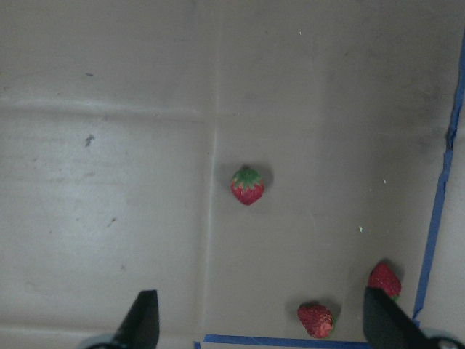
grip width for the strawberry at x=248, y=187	3 cm
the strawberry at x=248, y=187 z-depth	31 cm
